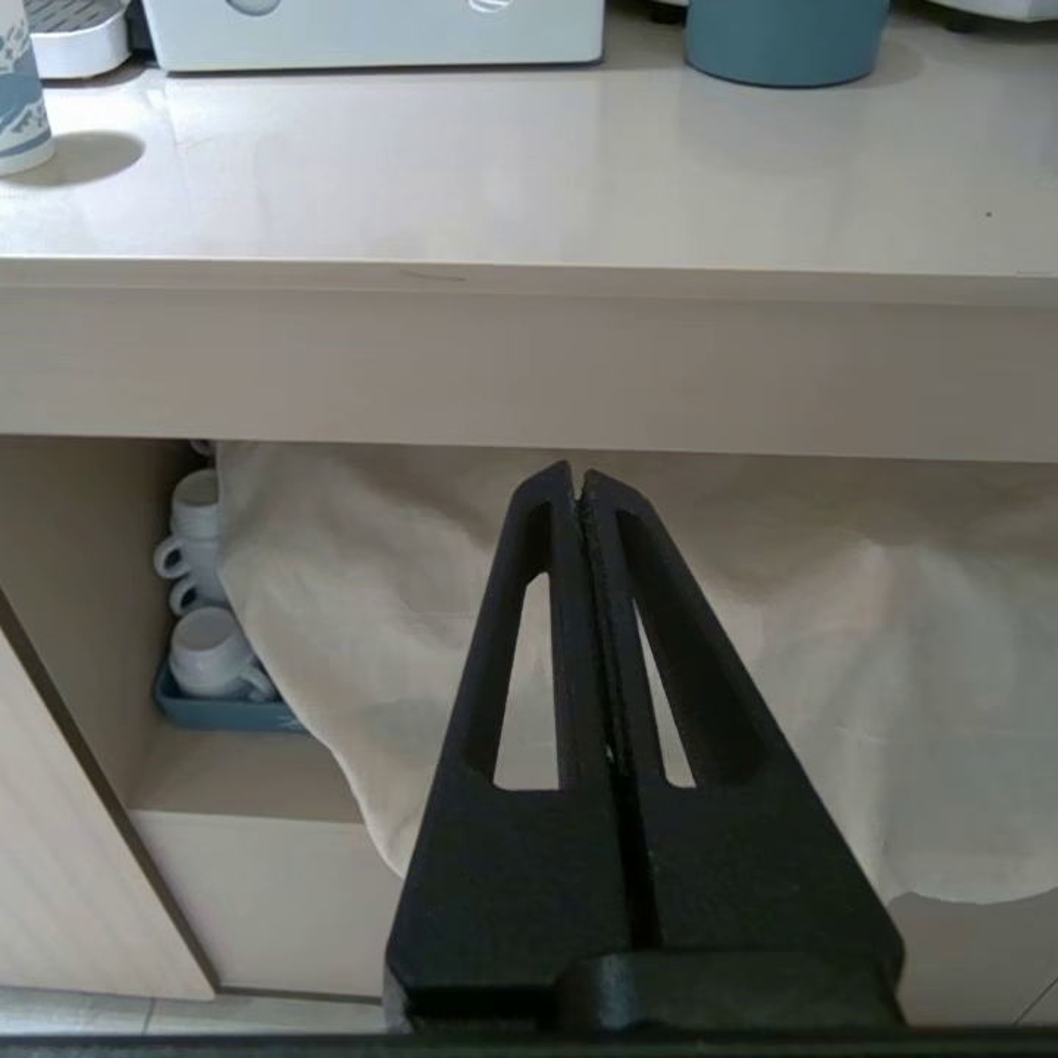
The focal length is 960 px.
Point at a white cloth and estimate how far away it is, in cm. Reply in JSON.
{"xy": [914, 582], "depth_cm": 69.3}
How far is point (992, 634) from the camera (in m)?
0.714
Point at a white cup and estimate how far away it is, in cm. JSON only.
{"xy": [209, 651], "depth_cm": 81.9}
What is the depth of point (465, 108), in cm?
57.1
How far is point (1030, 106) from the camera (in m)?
0.552
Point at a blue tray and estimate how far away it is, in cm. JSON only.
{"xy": [196, 714], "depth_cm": 83.9}
